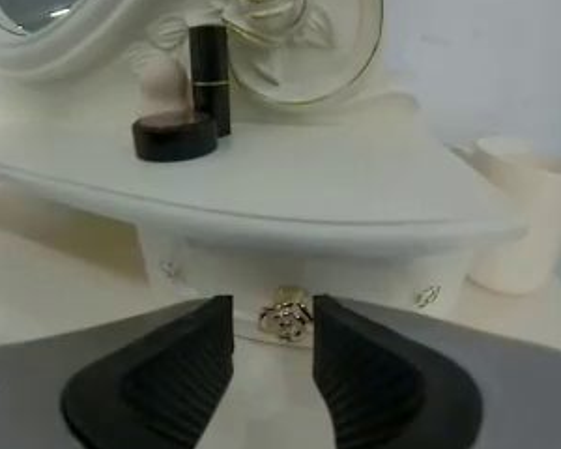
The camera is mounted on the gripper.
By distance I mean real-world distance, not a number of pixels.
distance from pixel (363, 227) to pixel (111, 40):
0.252 m.
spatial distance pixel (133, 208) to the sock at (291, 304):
Not in view.
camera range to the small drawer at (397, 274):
0.130 m.
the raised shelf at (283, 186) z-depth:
0.125 m.
